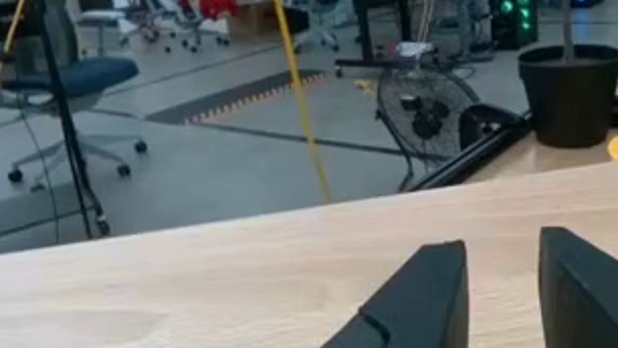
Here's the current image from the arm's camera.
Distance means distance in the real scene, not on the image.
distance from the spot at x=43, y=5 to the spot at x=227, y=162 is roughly 114 cm
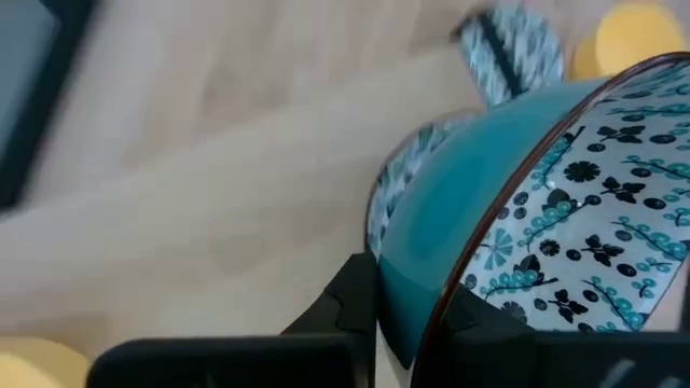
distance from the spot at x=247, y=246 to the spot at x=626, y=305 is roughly 19 cm
